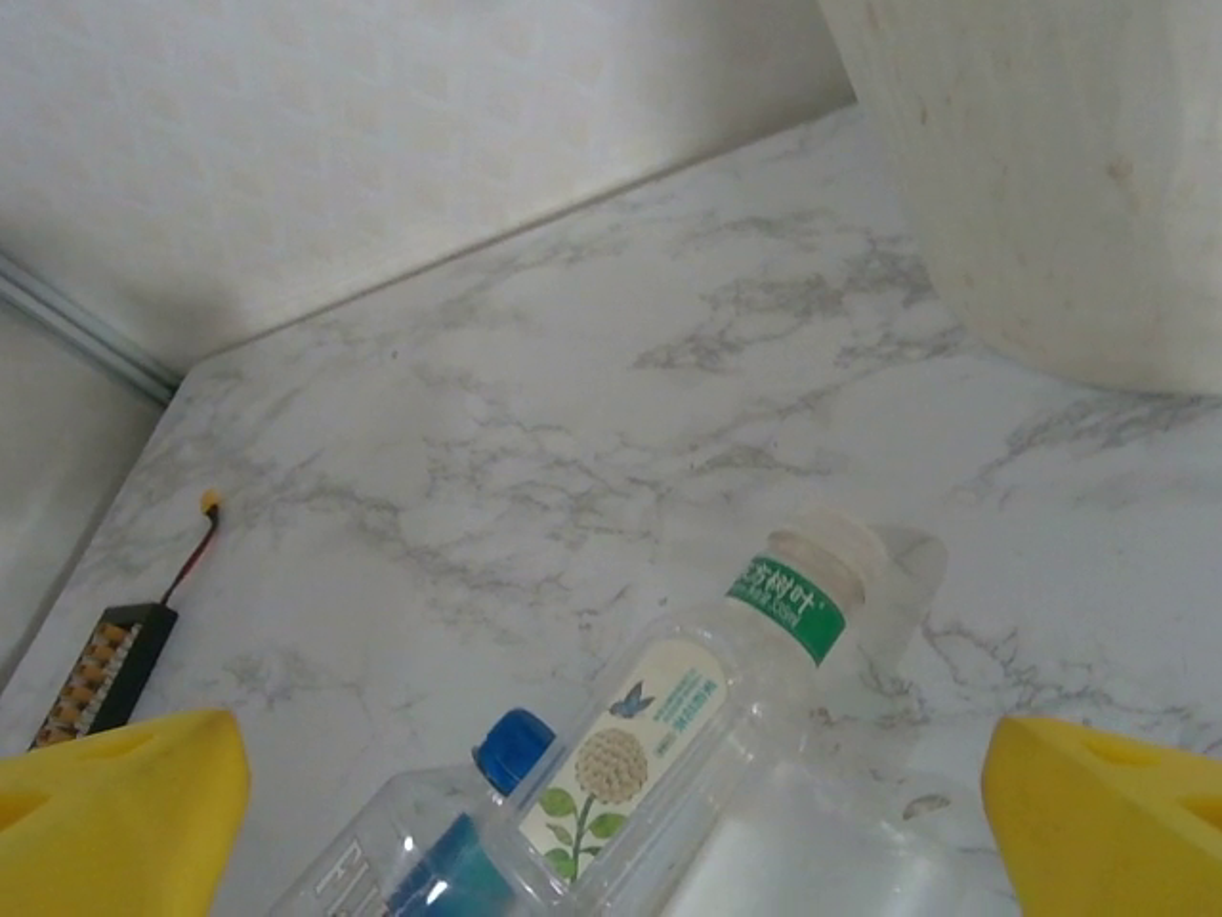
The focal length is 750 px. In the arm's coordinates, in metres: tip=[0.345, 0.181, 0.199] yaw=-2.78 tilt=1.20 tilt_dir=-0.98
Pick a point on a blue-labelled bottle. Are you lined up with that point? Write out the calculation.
Blue-labelled bottle: at (459, 831)
Spot straight below the gripper: below the picture
Gap right in the picture ≈ -0.145 m
Gap up in the picture ≈ 0.040 m
Picture right, in the arm's axes = (cos(yaw), sin(yaw)) = (cos(-2.78), sin(-2.78)) = (-0.935, -0.354)
Picture up, in the arm's axes = (-sin(yaw), cos(yaw)) = (0.354, -0.935)
Move = gap right × picture right + gap up × picture up = -0.145 × (-0.935, -0.354) + 0.040 × (0.354, -0.935) = (0.150, 0.014) m
New position = tip + move = (0.345, 0.181) + (0.150, 0.014) = (0.495, 0.195) m
Length of the move = √(0.150² + 0.014²) = 0.151 m
Lined up (within 0.02 m)? 0.151 ≥ 0.02, so no
